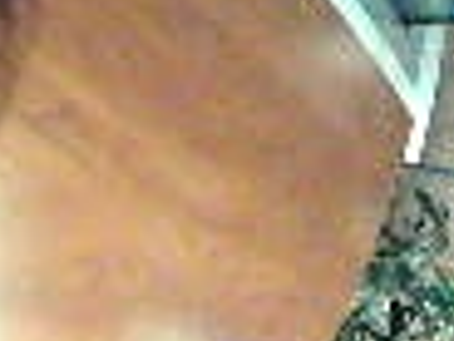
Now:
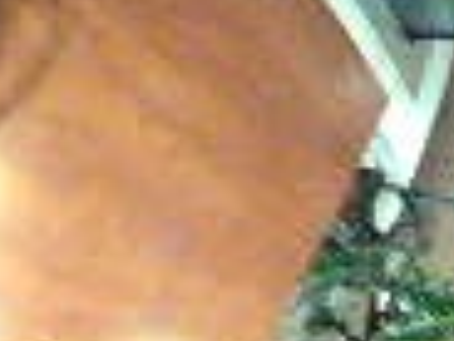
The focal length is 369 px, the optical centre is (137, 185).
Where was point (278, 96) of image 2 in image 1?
[317, 158]
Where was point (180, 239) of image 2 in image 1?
[229, 335]
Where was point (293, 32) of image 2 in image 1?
[327, 81]
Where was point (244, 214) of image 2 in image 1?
[289, 289]
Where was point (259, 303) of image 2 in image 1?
out of view
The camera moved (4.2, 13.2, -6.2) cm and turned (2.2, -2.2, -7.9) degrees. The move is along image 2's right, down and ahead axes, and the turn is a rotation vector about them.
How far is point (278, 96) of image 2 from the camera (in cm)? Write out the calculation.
Same point in image 1: (317, 158)
Lens distortion: too large to triangulate
Estimated depth ≈ 46.4 cm
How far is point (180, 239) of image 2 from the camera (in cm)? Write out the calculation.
Same point in image 1: (229, 335)
Lens distortion: too large to triangulate
Estimated depth ≈ 44.6 cm
